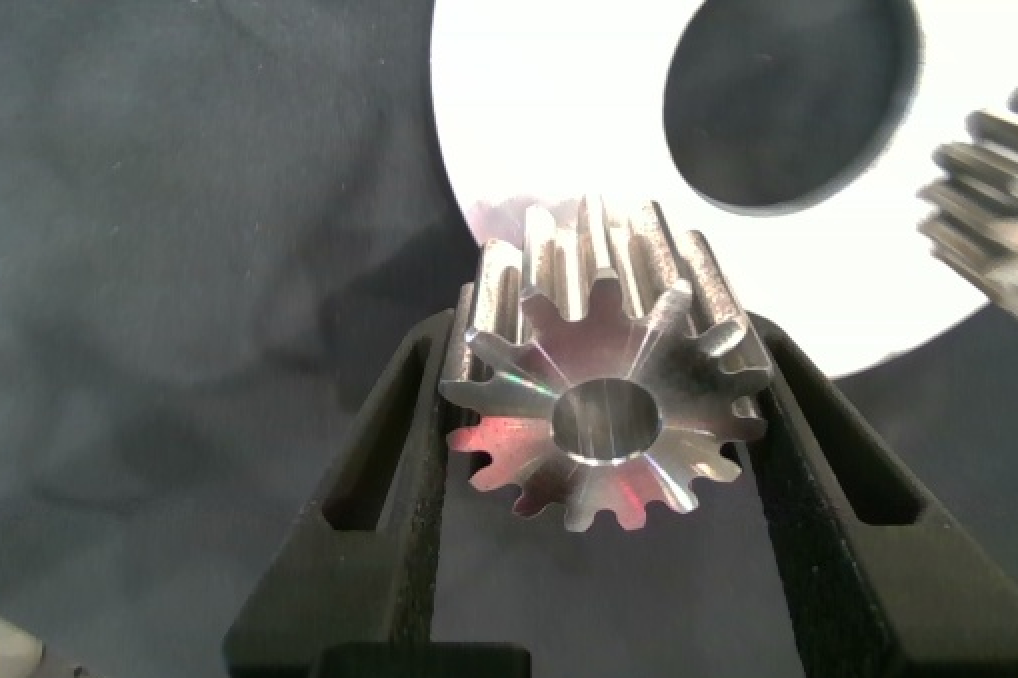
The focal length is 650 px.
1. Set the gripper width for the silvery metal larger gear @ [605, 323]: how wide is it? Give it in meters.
0.047 meters
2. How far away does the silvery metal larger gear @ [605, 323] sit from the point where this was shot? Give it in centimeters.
9.0 centimeters
